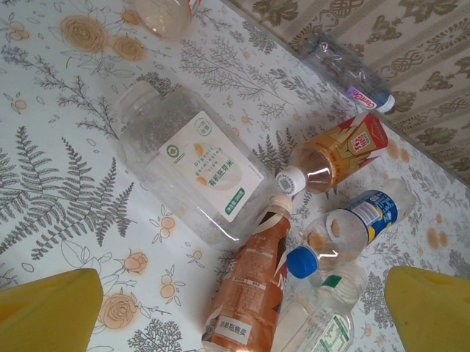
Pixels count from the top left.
closer object to fingertips the orange bottle near [242, 322] vs the white-labelled bottle near [316, 322]: the orange bottle
